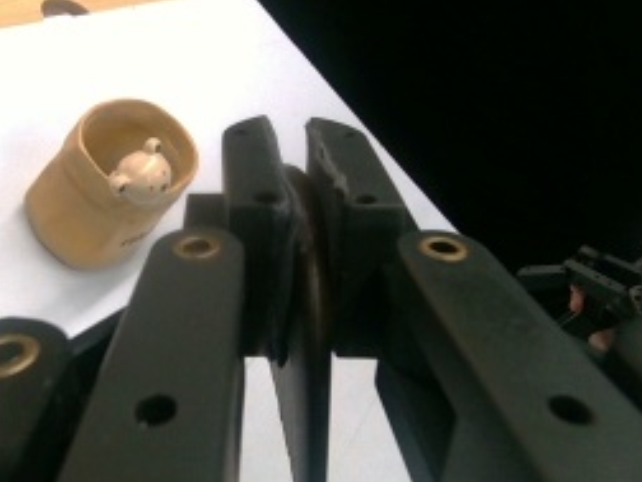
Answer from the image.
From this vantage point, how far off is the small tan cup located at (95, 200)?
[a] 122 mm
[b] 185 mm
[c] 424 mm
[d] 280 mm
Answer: d
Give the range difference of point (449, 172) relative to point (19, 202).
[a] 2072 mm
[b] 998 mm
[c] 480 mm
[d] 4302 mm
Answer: b
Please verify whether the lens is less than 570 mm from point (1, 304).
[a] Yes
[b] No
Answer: a
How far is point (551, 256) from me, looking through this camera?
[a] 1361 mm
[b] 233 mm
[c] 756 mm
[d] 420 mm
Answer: a
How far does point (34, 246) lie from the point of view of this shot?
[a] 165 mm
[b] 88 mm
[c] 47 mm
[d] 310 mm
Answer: d
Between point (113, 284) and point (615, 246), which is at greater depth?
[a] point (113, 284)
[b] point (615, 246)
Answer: b
